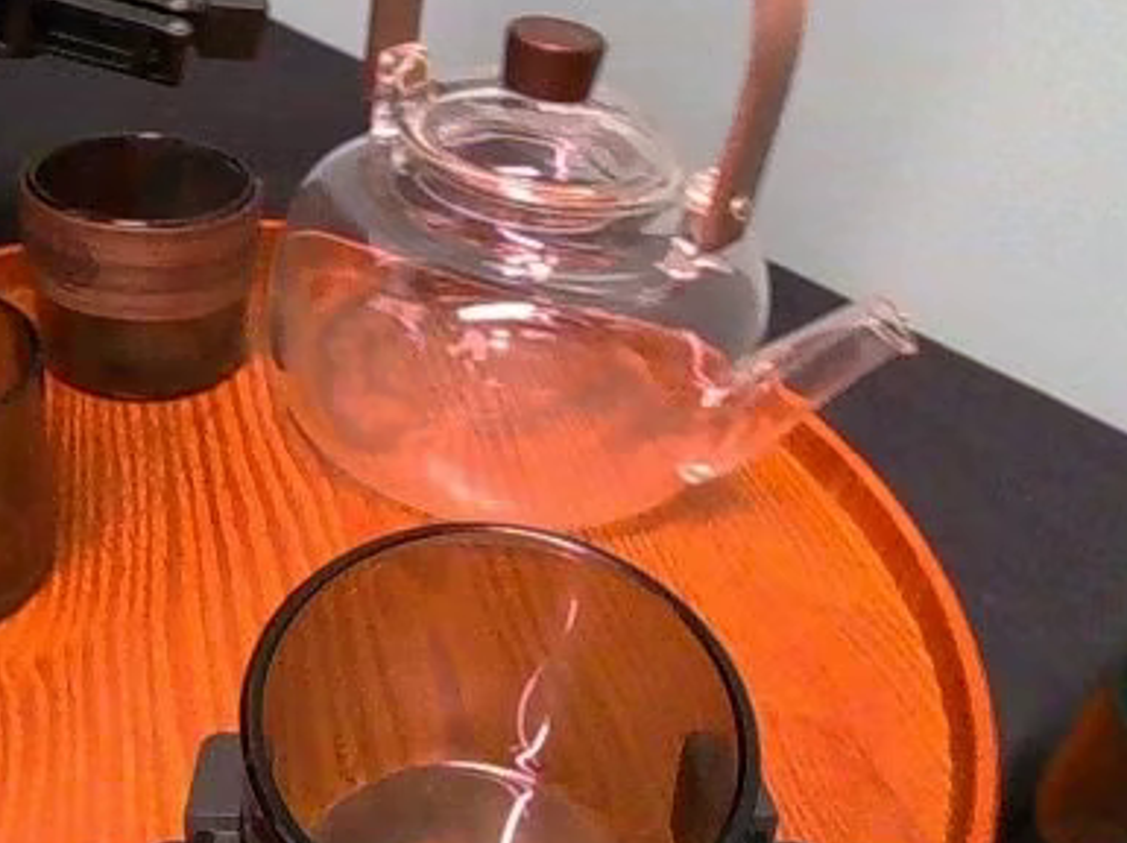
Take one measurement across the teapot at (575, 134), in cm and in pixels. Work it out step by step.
Real size ≈ 14.1 cm
Edge pixels: (287, 214), (790, 76)
Size in pixels = √((790 - 287)² + (214 - 76)²) = 522 px
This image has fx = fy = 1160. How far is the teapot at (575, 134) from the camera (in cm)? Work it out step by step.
Distance from the camera = focal length × real size / size in pixels = 1160 × 14.1 / 522 = 31.3 cm
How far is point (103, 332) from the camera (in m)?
0.345
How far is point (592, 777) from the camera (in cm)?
19.2
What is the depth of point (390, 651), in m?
0.188
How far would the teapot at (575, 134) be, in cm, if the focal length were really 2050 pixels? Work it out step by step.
Distance from the camera = focal length × real size / size in pixels = 2050 × 14.1 / 522 = 55.4 cm
